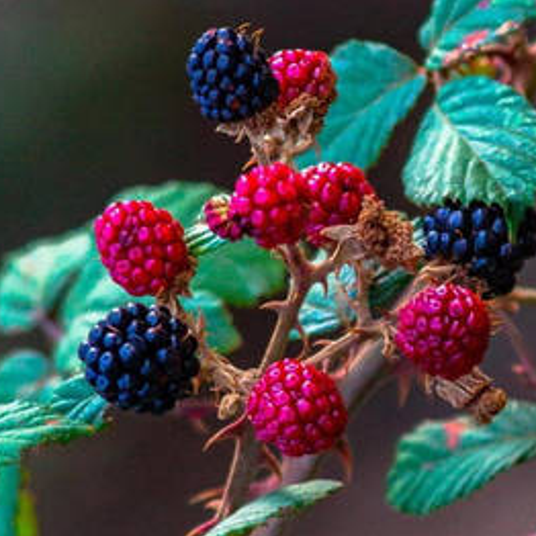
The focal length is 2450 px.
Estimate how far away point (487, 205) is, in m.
0.345
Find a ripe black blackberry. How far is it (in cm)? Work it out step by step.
Location: (481, 240)
Edge pixels: (422, 221), (530, 256)
Size in pixels = sqrt((530 - 422)^2 + (256 - 221)^2) = 114 px
Physical size ≈ 1.6 cm
Distance = focal length * physical size / size in pixels = 2450 * 1.6 / 114 = 34.4 cm
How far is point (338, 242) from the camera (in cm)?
33.8
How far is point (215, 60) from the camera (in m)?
0.332
